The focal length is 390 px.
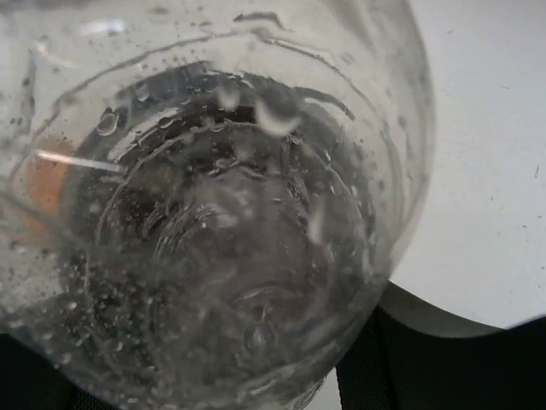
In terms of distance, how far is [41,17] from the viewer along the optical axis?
1.586ft

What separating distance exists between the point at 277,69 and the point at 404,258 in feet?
0.918

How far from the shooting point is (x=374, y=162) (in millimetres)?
486

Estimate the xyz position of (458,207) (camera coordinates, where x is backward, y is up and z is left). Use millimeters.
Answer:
(-480, -4, -227)

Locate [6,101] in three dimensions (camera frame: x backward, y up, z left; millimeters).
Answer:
(-476, 130, 334)

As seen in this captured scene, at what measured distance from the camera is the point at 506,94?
0.488 meters

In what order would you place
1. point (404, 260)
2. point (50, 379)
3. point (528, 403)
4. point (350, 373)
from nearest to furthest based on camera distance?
point (528, 403)
point (50, 379)
point (350, 373)
point (404, 260)

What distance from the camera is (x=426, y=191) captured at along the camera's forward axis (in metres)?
0.481

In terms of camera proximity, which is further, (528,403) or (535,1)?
(535,1)

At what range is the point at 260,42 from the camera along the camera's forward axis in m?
0.485

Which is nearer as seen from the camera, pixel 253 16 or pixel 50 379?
pixel 50 379

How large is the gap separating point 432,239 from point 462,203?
59 mm

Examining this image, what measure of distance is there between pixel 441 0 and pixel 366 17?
0.098 meters

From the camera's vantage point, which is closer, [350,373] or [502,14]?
[350,373]

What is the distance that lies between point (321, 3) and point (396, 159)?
217mm

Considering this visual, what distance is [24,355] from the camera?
55 millimetres

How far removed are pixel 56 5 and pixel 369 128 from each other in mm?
425

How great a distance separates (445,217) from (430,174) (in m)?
0.056

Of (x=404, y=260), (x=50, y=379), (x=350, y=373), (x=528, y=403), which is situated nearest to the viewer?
(x=528, y=403)

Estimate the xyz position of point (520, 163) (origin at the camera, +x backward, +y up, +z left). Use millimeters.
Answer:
(-484, 52, -306)

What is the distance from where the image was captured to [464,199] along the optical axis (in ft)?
1.577

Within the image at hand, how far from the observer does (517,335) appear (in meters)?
0.038

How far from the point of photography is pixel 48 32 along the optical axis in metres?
0.482
